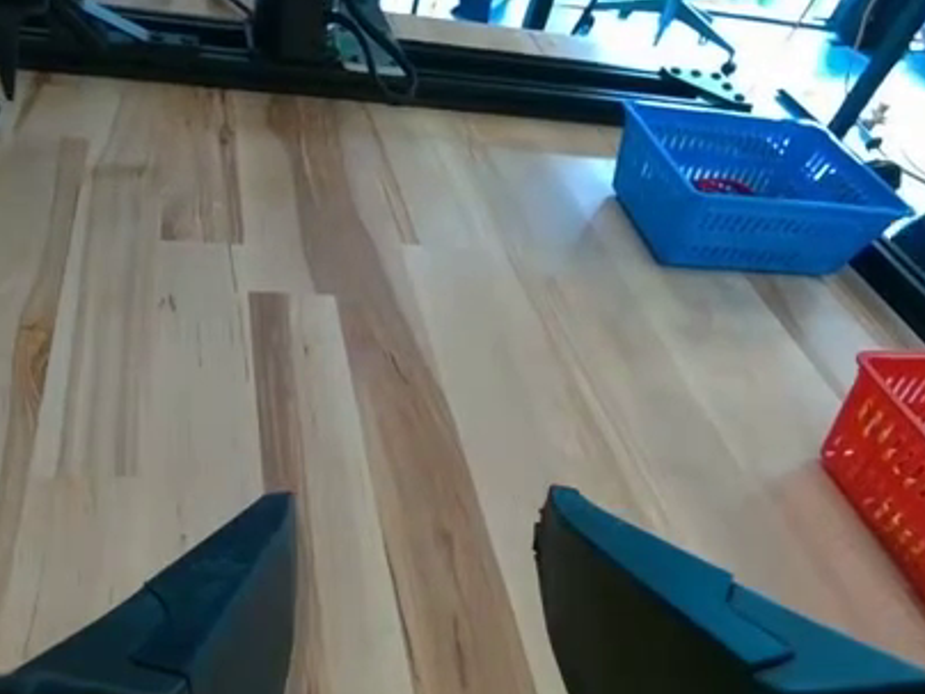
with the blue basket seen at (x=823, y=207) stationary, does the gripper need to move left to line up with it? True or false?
false
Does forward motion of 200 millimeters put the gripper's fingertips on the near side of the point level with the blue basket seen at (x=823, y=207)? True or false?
true
